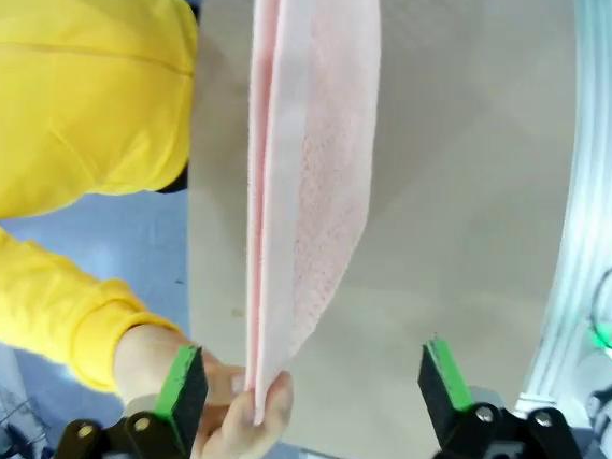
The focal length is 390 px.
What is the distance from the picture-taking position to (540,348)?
24.89 inches

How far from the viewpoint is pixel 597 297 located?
1.893 feet

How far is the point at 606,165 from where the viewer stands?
1.772 feet

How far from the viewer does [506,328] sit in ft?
1.692

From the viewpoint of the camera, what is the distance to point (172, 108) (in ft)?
1.924

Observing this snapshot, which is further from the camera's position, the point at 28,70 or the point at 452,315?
the point at 452,315

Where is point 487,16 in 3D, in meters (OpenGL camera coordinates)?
(0.252, 0.302, -0.450)

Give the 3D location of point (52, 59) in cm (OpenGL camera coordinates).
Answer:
(-30.8, 20.9, -37.2)

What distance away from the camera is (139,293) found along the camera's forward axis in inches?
75.12

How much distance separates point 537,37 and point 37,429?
418.2 centimetres

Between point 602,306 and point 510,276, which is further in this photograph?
point 602,306

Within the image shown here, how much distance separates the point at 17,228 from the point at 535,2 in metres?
3.067

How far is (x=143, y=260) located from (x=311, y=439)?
1.474 metres

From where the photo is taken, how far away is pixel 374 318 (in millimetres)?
581

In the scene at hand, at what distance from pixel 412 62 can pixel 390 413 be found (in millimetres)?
555

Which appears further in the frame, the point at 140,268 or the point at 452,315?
the point at 140,268

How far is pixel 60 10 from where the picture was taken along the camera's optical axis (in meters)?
0.362
